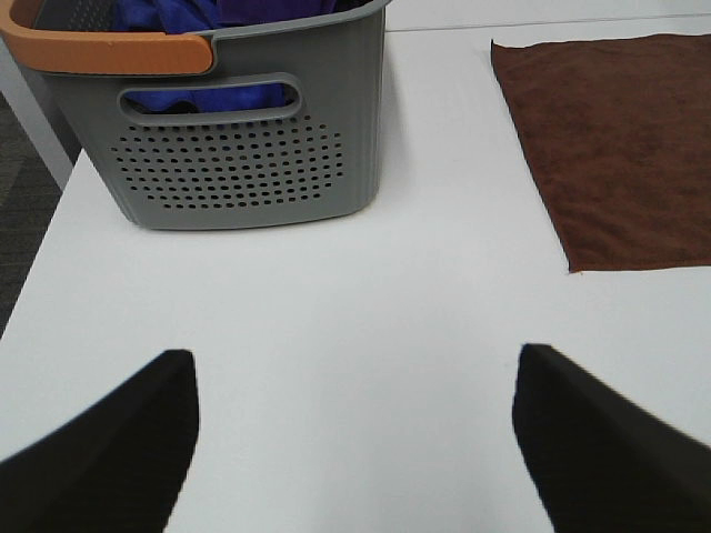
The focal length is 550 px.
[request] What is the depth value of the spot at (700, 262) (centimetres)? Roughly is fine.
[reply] 44
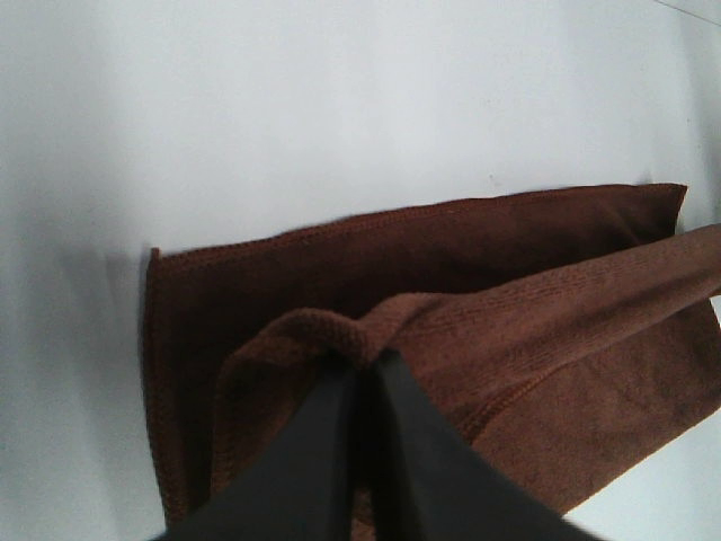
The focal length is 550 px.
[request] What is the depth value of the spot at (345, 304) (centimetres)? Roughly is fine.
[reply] 19
